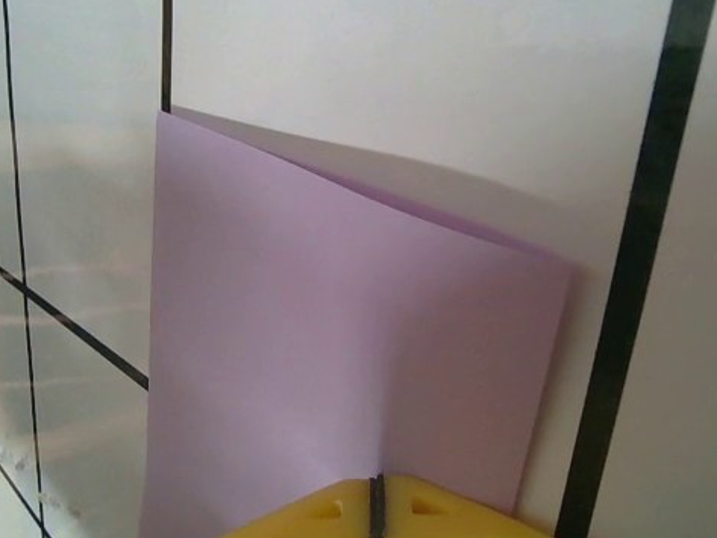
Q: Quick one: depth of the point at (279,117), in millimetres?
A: approx. 102 millimetres
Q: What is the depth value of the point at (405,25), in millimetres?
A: approx. 81 millimetres
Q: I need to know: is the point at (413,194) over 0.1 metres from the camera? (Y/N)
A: N
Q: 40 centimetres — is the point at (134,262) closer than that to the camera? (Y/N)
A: Y
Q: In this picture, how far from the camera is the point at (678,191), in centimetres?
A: approx. 6.0 centimetres
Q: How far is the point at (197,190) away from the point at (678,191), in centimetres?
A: approx. 9.1 centimetres
